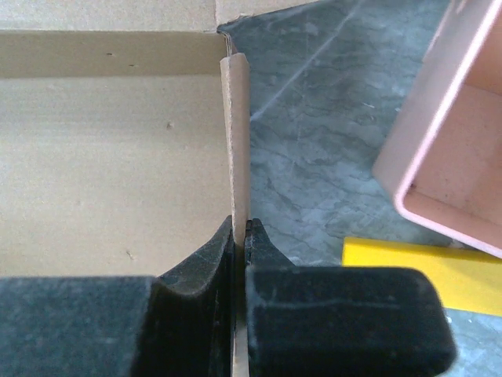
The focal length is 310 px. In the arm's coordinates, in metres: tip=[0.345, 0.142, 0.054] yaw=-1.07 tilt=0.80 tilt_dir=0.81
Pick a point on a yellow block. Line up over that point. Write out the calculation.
Yellow block: at (466, 276)
Spot straight below the gripper: (272, 204)
Offset right in the picture ≈ 0.103 m
Offset up in the picture ≈ -0.029 m
Picture right, in the arm's axes = (cos(yaw), sin(yaw)) = (cos(-1.07), sin(-1.07)) = (0.480, -0.877)
Picture up, in the arm's axes = (-sin(yaw), cos(yaw)) = (0.877, 0.480)
Move = offset right × picture right + offset up × picture up = 0.103 × (0.480, -0.877) + (-0.029) × (0.877, 0.480) = (0.024, -0.104) m
Goal = tip + move = (0.345, 0.142) + (0.024, -0.104) = (0.369, 0.038) m
Length of the move = √(0.024² + (-0.104)²) = 0.107 m
Lined up before moving (within 0.02 m)? 0.107 ≥ 0.02, so no
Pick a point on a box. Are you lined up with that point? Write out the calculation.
Box: at (438, 165)
Spot straight below the gripper: (272, 204)
Offset right in the picture ≈ 0.088 m
Offset up in the picture ≈ 0.026 m
Picture right, in the arm's axes = (cos(yaw), sin(yaw)) = (cos(-1.07), sin(-1.07)) = (0.480, -0.877)
Picture up, in the arm's axes = (-sin(yaw), cos(yaw)) = (0.877, 0.480)
Move = offset right × picture right + offset up × picture up = 0.088 × (0.480, -0.877) + 0.026 × (0.877, 0.480) = (0.065, -0.065) m
Goal = tip + move = (0.345, 0.142) + (0.065, -0.065) = (0.410, 0.077) m
Length of the move = √(0.065² + (-0.065)²) = 0.092 m
Lined up (within 0.02 m)? 0.092 ≥ 0.02, so no
